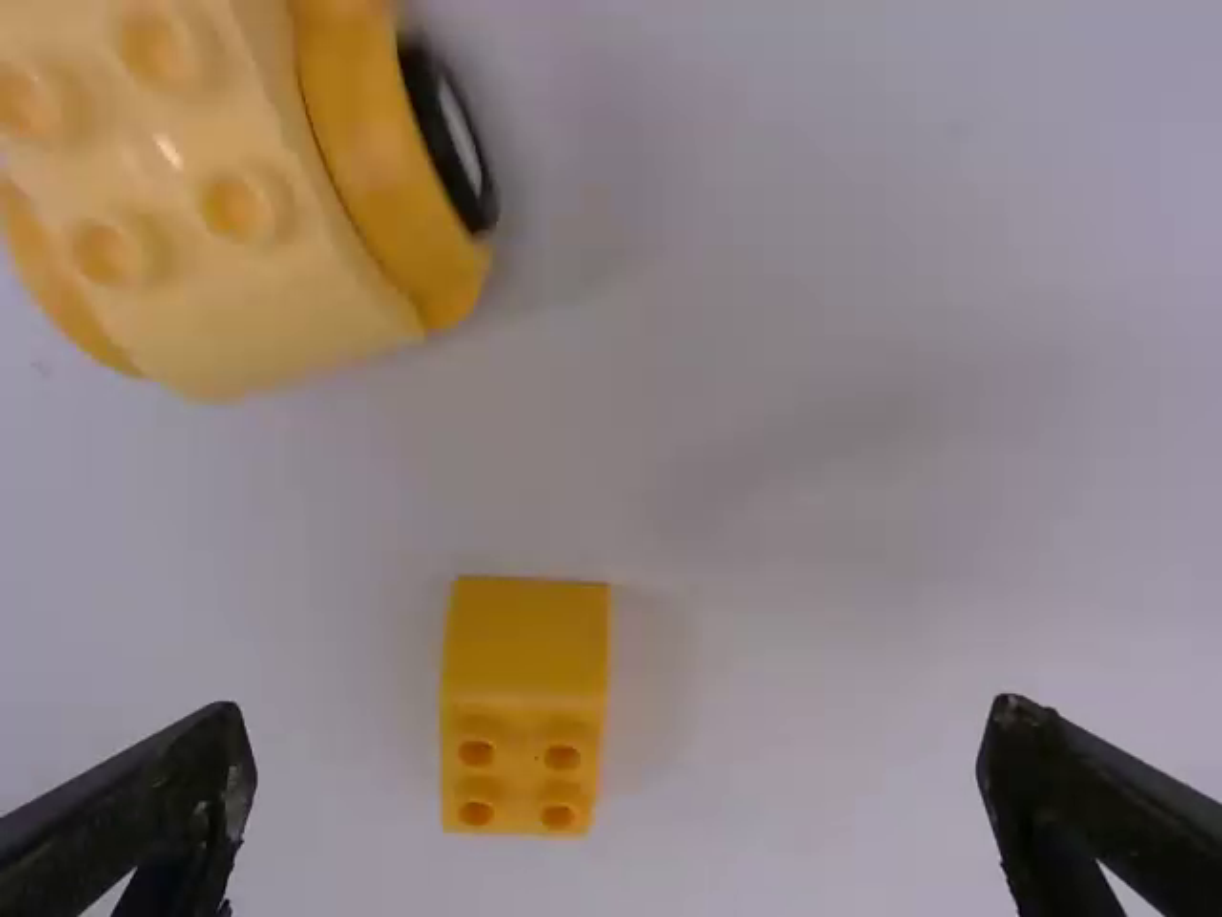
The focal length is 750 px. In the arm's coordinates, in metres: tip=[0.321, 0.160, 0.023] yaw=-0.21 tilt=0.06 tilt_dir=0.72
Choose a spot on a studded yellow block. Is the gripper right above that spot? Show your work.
Studded yellow block: at (524, 673)
Going straight down, the gripper lands at: (607, 520)
Error right in the picture ≈ -0.018 m
Error up in the picture ≈ -0.022 m
Picture right, in the arm's axes = (cos(yaw), sin(yaw)) = (cos(-0.21), sin(-0.21)) = (0.978, -0.208)
Picture up, in the arm's axes = (-sin(yaw), cos(yaw)) = (0.208, 0.978)
Move = error right × picture right + error up × picture up = -0.018 × (0.978, -0.208) + (-0.022) × (0.208, 0.978) = (-0.022, -0.018) m
Goal = tip + move = (0.321, 0.160) + (-0.022, -0.018) = (0.299, 0.142) m
Distance to move = √((-0.022)² + (-0.018)²) = 0.028 m
Lined up (within 0.02 m)? 0.028 ≥ 0.02, so no
